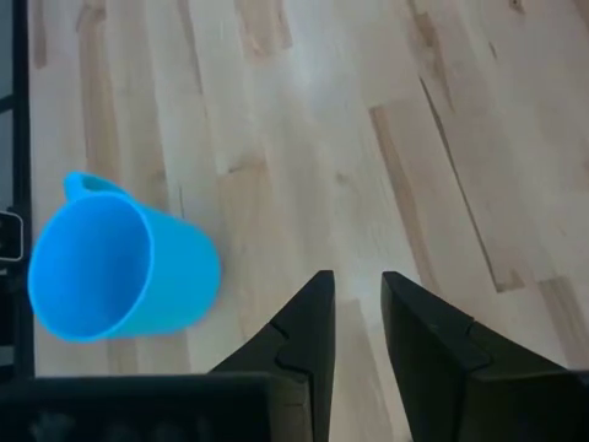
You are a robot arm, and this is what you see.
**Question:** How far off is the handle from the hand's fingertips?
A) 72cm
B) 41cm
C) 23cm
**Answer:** C

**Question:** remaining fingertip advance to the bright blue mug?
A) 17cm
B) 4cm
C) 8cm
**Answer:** A

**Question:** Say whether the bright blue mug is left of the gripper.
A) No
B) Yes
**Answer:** B

